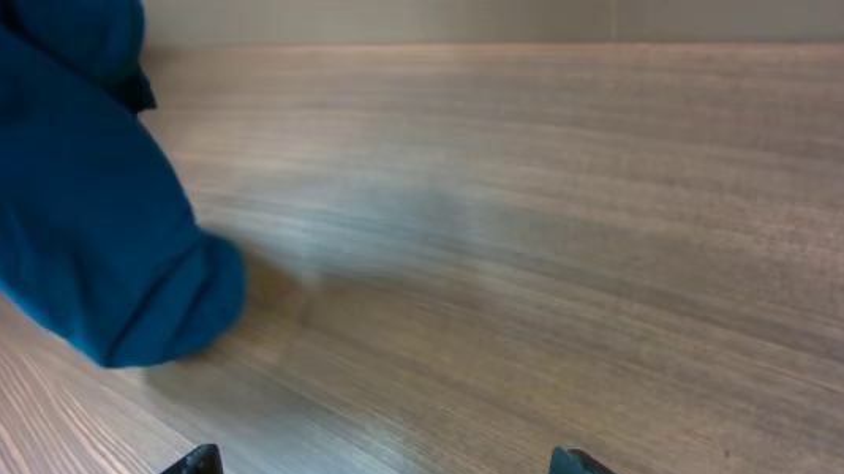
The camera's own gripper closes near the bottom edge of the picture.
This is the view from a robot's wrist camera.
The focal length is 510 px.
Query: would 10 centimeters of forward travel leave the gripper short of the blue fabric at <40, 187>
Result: Yes
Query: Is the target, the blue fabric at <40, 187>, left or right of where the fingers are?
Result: Left
